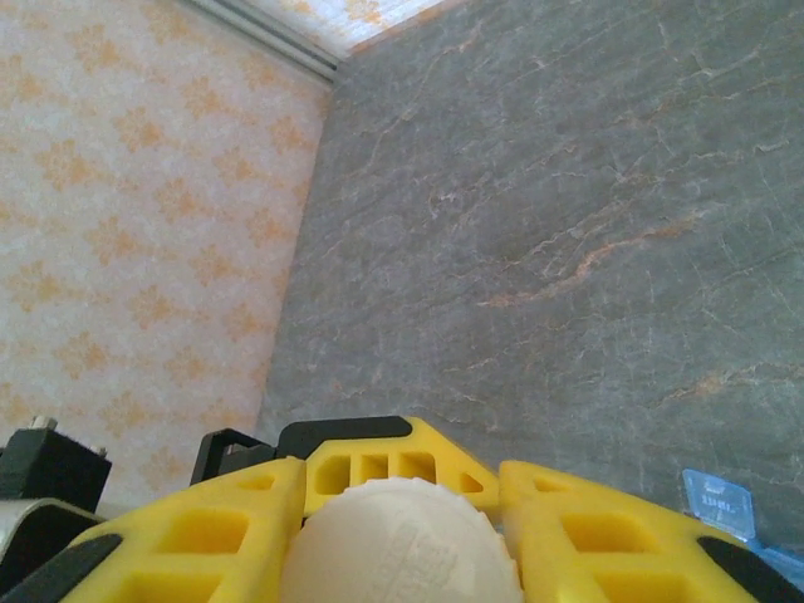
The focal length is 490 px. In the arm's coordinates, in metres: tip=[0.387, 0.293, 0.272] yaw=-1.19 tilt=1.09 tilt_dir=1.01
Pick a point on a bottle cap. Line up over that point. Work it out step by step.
Bottle cap: at (402, 547)
Going straight down, the gripper lands at: (776, 474)
Gap right in the picture ≈ 0.014 m (measured parallel to the ground, though from here the point appears left of the landing spot)
Gap up in the picture ≈ -0.009 m
Picture right, in the arm's axes = (cos(yaw), sin(yaw)) = (cos(-1.19), sin(-1.19)) = (0.372, -0.928)
Picture up, in the arm's axes = (-sin(yaw), cos(yaw)) = (0.928, 0.372)
Move = gap right · picture right + gap up · picture up = 0.014 · (0.372, -0.928) + (-0.009) · (0.928, 0.372) = (-0.003, -0.016) m
Goal = tip + move = (0.387, 0.293) + (-0.003, -0.016) = (0.384, 0.277) m
Length of the move = √((-0.003)² + (-0.016)²) = 0.016 m
Already lined up (within 0.02 m)? 0.016 < 0.02, so yes
